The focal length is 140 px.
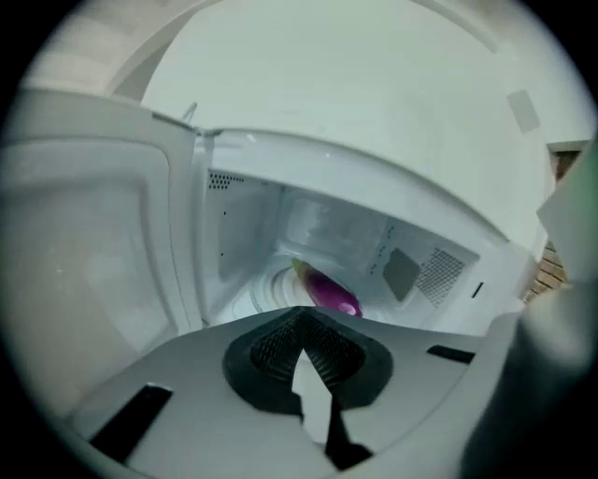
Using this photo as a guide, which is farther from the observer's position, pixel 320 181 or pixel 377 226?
pixel 377 226

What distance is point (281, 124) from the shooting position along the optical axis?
81 millimetres

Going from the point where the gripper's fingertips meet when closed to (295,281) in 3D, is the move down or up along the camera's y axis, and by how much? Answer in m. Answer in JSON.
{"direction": "down", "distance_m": 0.033}

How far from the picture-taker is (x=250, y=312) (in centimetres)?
18.5

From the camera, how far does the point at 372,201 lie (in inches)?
3.45

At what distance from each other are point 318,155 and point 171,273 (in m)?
0.157

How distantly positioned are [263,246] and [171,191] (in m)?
0.245

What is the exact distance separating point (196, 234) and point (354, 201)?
5.59 inches

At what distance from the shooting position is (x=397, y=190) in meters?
0.081

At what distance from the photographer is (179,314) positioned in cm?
11.9

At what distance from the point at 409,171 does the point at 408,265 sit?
7.54 inches

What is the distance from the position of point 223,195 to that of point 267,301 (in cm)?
16.8

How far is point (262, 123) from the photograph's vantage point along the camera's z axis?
0.269 ft

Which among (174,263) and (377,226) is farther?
(377,226)

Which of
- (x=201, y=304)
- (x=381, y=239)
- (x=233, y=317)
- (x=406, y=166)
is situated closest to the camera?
(x=406, y=166)

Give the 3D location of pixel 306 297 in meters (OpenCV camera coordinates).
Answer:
(0.011, 0.107, 0.247)

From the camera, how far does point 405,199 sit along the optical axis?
0.270 feet

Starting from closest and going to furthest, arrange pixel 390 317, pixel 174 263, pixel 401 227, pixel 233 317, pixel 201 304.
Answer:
pixel 174 263
pixel 201 304
pixel 233 317
pixel 390 317
pixel 401 227

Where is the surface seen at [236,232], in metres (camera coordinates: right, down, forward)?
(-0.091, -0.009, 0.194)

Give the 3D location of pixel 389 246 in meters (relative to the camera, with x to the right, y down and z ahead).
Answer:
(0.196, 0.017, 0.280)

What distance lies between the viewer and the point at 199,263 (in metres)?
0.132

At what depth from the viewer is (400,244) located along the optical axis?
241mm

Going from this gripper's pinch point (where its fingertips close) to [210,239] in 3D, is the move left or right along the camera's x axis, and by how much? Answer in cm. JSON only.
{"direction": "left", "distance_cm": 10.6}

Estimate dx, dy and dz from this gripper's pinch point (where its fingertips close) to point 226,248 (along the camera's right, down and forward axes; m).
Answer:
(-0.107, -0.040, 0.067)

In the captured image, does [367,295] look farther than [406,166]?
Yes

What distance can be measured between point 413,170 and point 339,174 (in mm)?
52

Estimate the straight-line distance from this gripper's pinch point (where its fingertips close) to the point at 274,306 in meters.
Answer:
0.121
